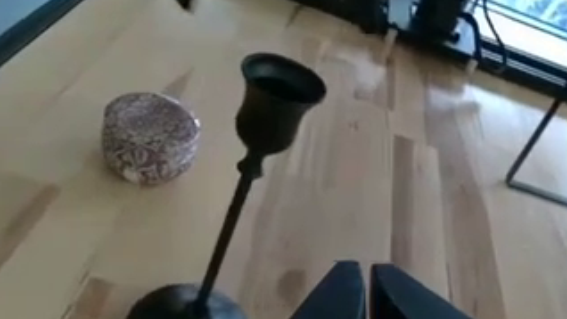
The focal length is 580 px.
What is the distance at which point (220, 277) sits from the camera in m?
0.360

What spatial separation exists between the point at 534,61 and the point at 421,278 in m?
0.480

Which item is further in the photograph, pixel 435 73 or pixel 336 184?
pixel 435 73

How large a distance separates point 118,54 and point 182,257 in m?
0.234

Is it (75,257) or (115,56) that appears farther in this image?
(115,56)

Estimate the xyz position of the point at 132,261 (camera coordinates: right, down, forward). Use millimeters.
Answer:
(-90, 61, 351)

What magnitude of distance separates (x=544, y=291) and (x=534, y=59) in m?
0.432

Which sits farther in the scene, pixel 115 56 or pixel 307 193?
pixel 115 56

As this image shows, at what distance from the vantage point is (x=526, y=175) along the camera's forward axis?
56.3cm

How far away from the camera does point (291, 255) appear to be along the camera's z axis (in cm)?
39.0

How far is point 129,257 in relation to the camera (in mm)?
351

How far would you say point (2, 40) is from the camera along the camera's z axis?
1.584ft

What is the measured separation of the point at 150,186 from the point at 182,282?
84mm

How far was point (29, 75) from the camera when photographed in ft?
1.509

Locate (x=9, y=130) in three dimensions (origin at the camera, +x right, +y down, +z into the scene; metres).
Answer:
(-0.185, -0.019, 0.407)

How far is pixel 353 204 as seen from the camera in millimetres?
452

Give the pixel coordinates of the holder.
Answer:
(214, 248)

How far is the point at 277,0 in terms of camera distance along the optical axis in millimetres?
712
